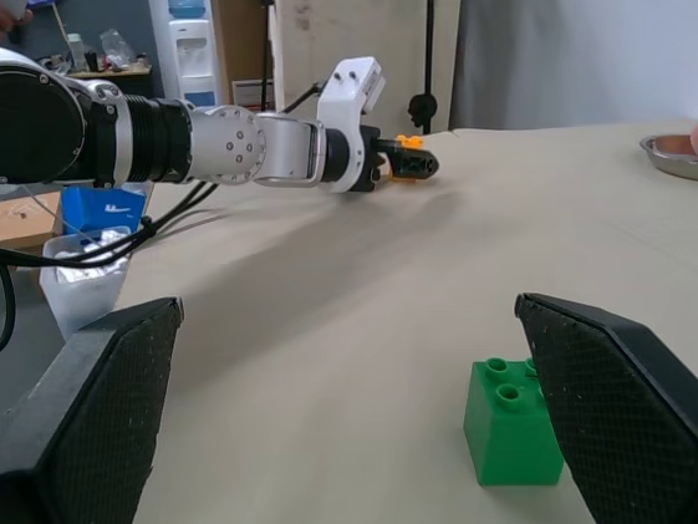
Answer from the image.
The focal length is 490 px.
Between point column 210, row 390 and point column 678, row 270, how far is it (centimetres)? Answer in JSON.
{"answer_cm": 33.0}
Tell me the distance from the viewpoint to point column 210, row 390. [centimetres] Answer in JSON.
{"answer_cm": 24.7}
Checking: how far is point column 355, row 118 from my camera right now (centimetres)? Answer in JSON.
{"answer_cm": 43.8}
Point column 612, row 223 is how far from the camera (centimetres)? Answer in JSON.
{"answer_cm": 43.5}
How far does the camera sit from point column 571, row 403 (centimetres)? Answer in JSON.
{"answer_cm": 8.4}
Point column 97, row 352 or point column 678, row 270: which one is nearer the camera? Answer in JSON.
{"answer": "point column 97, row 352"}
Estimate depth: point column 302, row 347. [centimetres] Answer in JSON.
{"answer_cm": 27.8}
